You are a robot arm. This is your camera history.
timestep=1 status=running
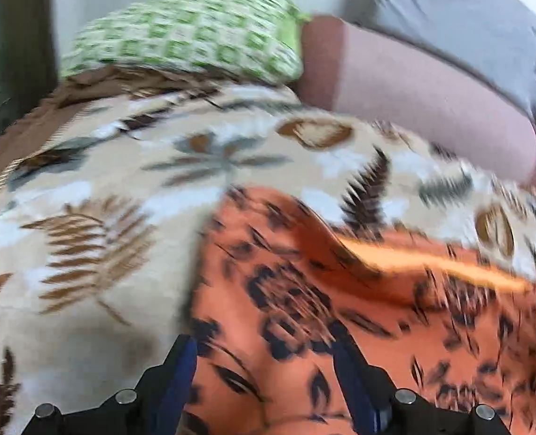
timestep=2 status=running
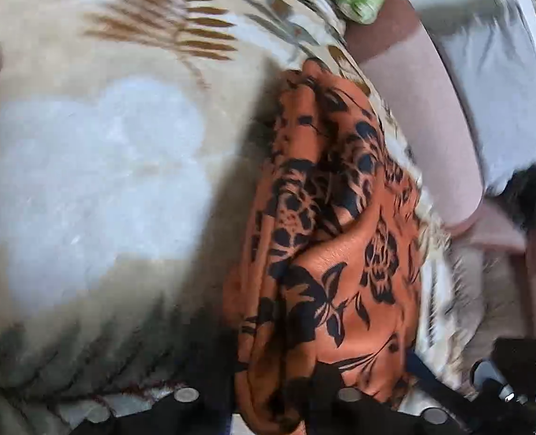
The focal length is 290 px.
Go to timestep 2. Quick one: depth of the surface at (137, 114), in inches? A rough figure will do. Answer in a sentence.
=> In camera coordinates, the surface at (137, 114) has a depth of 4 in.
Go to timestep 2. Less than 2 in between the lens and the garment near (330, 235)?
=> no
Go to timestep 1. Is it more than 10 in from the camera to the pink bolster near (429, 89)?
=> yes
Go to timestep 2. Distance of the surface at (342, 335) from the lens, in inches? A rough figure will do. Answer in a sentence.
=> The distance between the lens and the surface at (342, 335) is 5 in.
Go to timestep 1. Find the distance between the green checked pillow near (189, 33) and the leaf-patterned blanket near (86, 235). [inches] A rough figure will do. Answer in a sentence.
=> The estimated distance from the leaf-patterned blanket near (86, 235) to the green checked pillow near (189, 33) is 17 in.
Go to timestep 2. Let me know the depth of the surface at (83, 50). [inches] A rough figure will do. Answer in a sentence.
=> The distance between the lens and the surface at (83, 50) is 4 in.
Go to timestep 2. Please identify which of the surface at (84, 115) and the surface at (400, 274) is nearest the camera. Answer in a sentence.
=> Of the two, the surface at (84, 115) and the surface at (400, 274), the one nearest the camera is the surface at (84, 115).
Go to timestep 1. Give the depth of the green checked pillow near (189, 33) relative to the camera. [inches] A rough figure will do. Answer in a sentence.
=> The depth of the green checked pillow near (189, 33) is 18 in.
